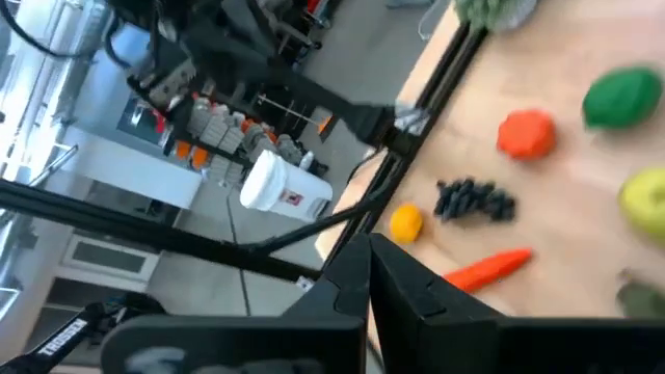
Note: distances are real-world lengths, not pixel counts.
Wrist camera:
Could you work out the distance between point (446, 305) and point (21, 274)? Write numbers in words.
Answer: six thousand four hundred seventy-one millimetres
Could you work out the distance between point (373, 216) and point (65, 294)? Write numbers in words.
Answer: six thousand two hundred millimetres
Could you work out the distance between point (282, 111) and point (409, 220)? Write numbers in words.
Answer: three thousand three hundred sixty-eight millimetres
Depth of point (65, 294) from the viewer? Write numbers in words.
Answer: five thousand sixty-six millimetres
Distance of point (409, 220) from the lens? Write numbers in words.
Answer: six hundred eighteen millimetres
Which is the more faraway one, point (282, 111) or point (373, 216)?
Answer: point (282, 111)
